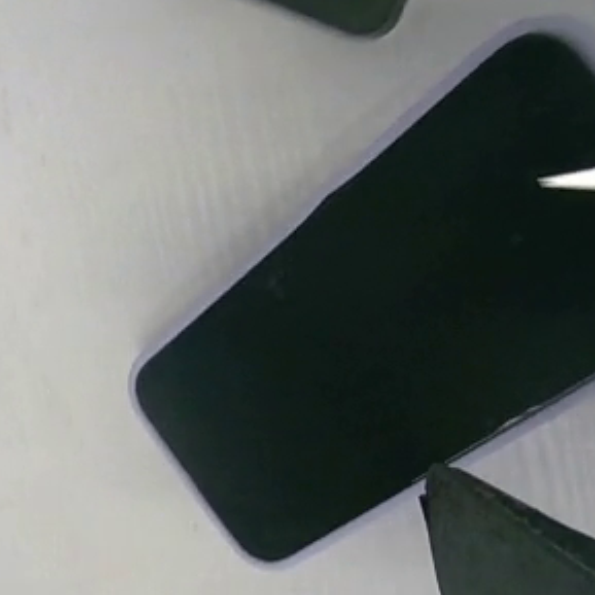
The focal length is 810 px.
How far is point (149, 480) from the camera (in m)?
0.263
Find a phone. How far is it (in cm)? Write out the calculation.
Position in the image: (519, 246)
Edges: (325, 198), (512, 423)
Size in pixels = sqrt((512 - 325)^2 + (423 - 198)^2) = 293 px
Physical size ≈ 7.1 cm
Depth = focal length * physical size / size in pixels = 810 * 7.1 / 293 = 19.6 cm
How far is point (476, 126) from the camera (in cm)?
17.7
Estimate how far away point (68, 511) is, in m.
0.286
